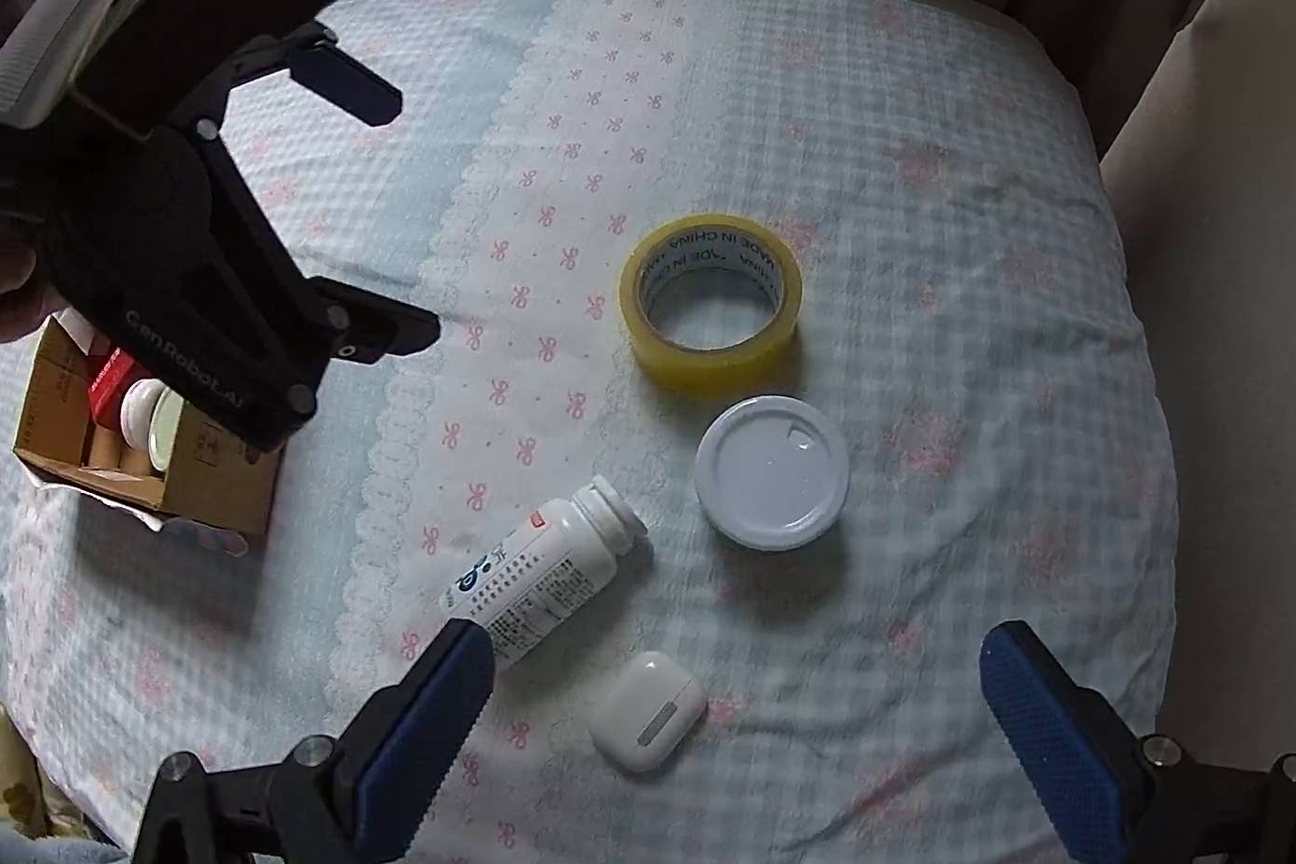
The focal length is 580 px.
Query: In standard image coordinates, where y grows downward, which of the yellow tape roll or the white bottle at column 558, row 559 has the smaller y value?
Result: the yellow tape roll
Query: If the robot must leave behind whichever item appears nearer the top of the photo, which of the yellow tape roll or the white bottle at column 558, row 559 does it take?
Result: the white bottle
